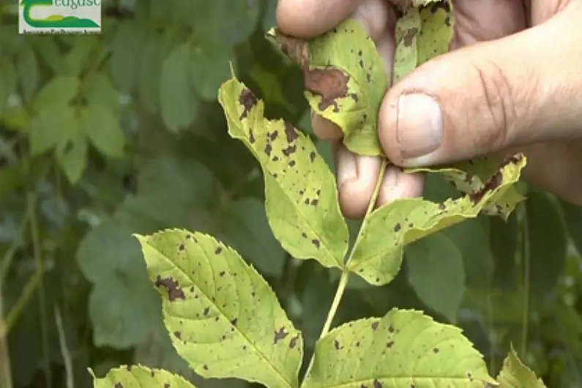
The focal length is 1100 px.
Query: I'm curious how long the green leaflet at x=289, y=179 is. (in meters) Leave out the unit.
Result: 0.054
